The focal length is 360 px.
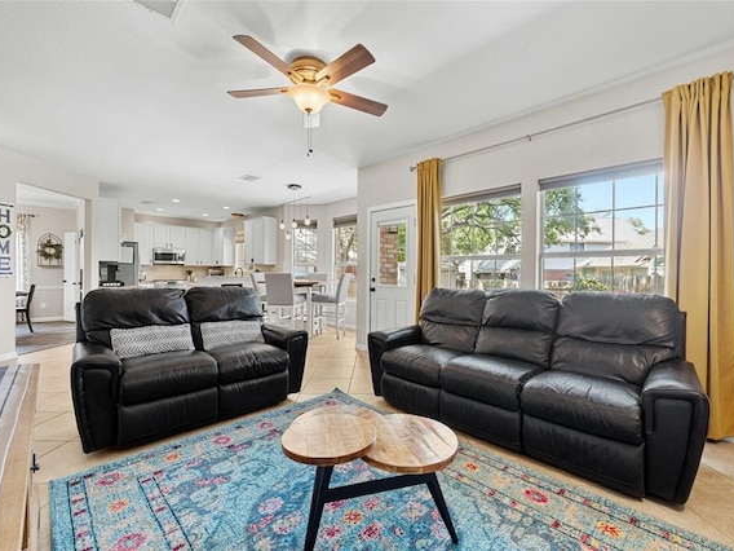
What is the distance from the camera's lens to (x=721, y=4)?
200 cm

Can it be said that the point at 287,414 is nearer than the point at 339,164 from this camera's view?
Yes

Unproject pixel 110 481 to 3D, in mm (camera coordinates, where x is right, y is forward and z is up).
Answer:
(-1351, 1921, -1088)

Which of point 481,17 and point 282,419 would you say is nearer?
point 481,17

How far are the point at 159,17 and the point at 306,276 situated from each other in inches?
233

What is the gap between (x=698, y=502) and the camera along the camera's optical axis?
1.74m

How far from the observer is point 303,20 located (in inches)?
84.0

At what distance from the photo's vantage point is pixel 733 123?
2.35m

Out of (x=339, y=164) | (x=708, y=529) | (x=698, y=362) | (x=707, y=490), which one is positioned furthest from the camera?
(x=339, y=164)

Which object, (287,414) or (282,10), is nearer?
(282,10)

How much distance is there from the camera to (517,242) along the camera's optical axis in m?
3.64

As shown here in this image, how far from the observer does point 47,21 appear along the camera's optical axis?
7.16 feet

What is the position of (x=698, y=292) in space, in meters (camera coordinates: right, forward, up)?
(2.27, 2.39, -0.12)

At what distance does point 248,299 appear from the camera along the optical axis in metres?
3.42

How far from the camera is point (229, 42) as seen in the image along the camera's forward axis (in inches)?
93.0

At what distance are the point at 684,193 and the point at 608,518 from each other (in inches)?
87.5

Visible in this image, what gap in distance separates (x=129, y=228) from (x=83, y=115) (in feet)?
18.2

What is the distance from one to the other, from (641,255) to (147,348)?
13.0ft

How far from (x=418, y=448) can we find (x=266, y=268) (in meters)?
7.82

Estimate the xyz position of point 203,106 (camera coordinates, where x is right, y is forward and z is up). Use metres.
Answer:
(-1.47, 3.26, 1.52)

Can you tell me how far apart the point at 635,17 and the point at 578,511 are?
9.09 feet

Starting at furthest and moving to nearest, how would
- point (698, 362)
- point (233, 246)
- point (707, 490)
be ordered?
point (233, 246)
point (698, 362)
point (707, 490)

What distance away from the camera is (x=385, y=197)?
481 cm
